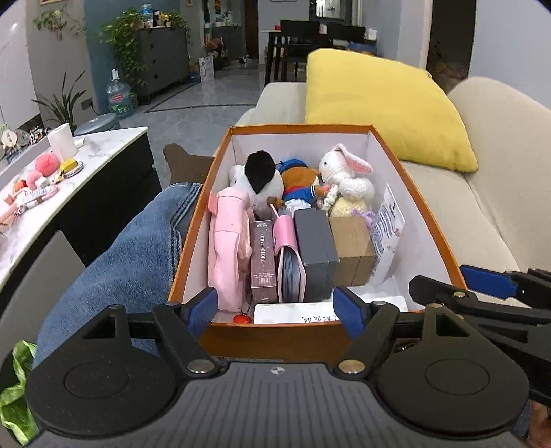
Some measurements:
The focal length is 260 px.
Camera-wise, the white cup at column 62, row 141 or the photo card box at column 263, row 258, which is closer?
The photo card box.
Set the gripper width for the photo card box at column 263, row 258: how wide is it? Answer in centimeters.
About 2.3 cm.
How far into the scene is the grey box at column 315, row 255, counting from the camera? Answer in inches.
About 8.9 in.
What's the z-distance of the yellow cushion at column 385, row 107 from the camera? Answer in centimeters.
About 48.5 cm.
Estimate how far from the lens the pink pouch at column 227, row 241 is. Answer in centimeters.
About 23.1 cm.
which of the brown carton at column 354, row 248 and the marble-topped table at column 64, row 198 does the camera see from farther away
The marble-topped table.
